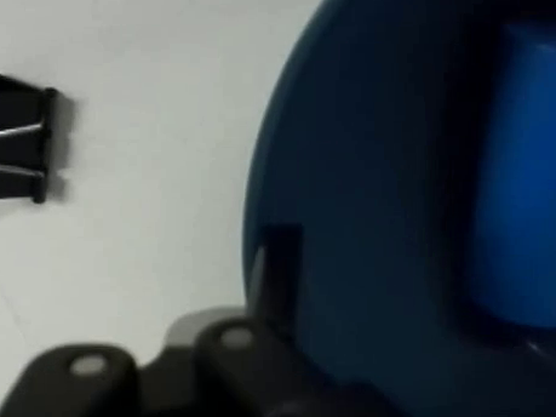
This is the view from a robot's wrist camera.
Tell me whether the point at (47,103) is closer to the camera than the dark blue bowl at (365,198). no
Say the depth of the black binder clip at (10,138). Answer in a sentence. The camera is separated from the black binder clip at (10,138) by 24.1 centimetres.
So how far away from us is the point at (526,198) in this picture? Answer in a sentence. Looking through the camera, the point at (526,198) is about 17.8 centimetres away.
Which has the larger distance to the camera, the point at (68,413) or the point at (112,199)? Answer in a sentence. Of the point at (68,413) and the point at (112,199), the more distant from the viewpoint is the point at (112,199).
